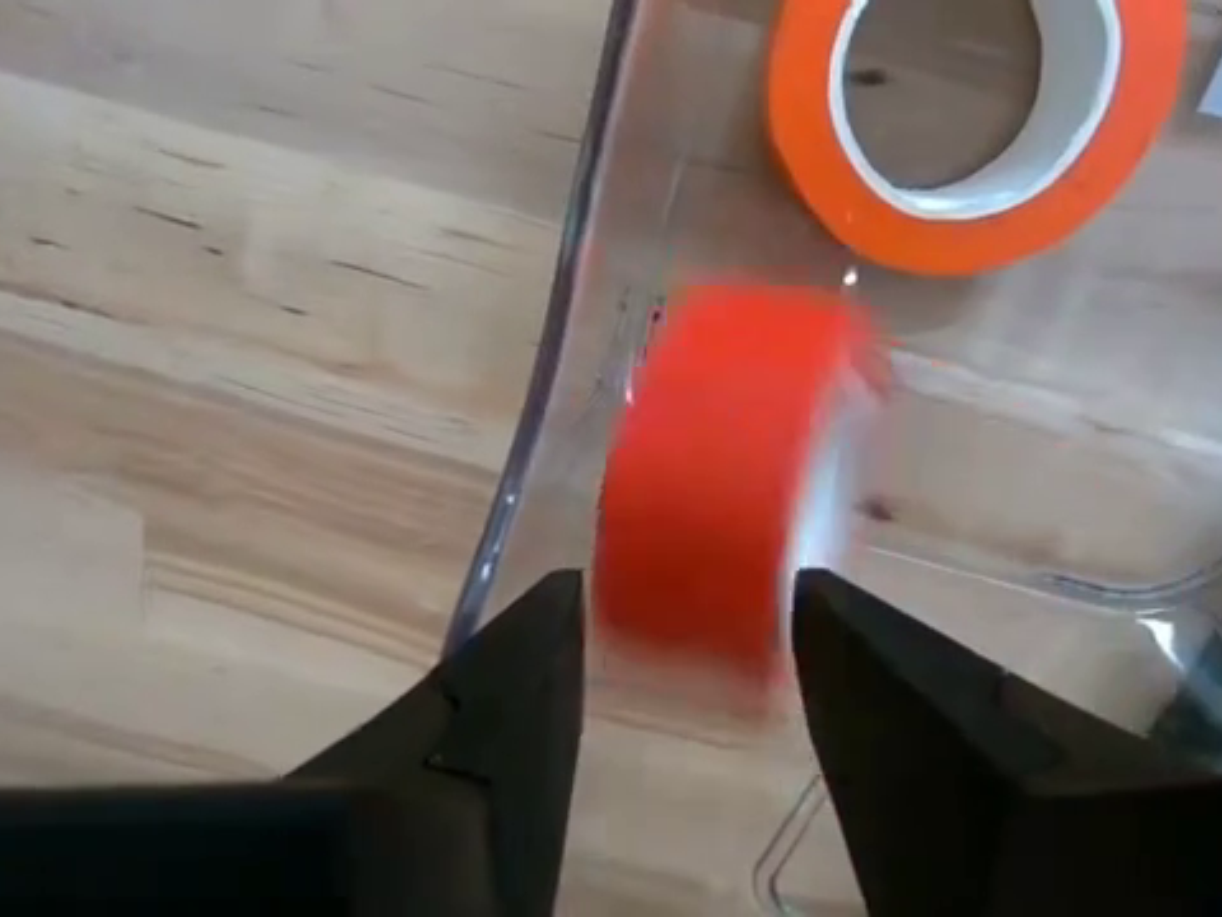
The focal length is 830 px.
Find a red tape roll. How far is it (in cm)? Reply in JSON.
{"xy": [721, 485], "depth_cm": 10.1}
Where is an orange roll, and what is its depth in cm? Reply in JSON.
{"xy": [976, 115], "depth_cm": 15.3}
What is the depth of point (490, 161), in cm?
16.6
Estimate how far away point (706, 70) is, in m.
0.156
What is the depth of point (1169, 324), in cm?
16.7
